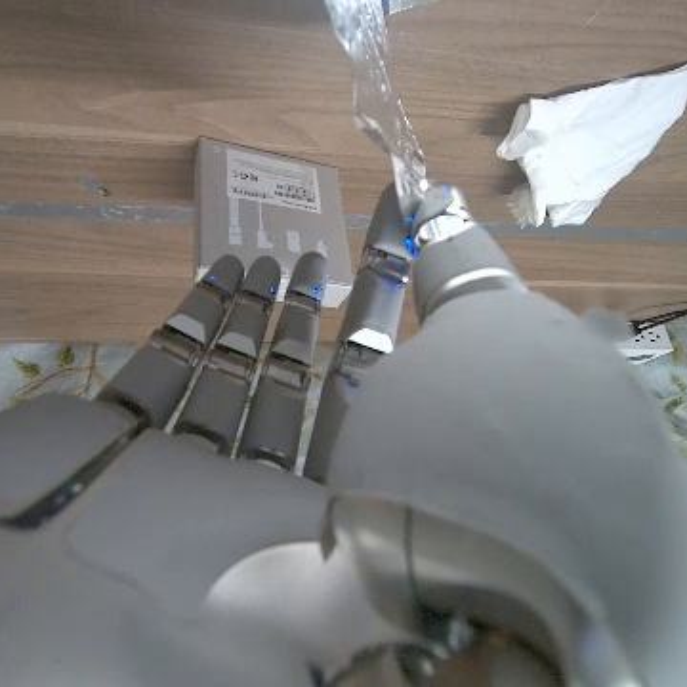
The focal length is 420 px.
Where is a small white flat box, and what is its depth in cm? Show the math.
Position in the image: (273, 210)
Opposite edges: (193, 206), (348, 239)
Apparent size = √((348 - 193)² + (239 - 206)²) = 158 px
Real size ≈ 11.1 cm
Depth = focal length × real size / apparent size = 420 × 11.1 / 158 = 29.5 cm
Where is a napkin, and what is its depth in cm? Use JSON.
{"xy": [603, 132], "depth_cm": 31.2}
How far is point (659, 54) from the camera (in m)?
0.272
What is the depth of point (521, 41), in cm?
25.8
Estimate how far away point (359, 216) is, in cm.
39.1
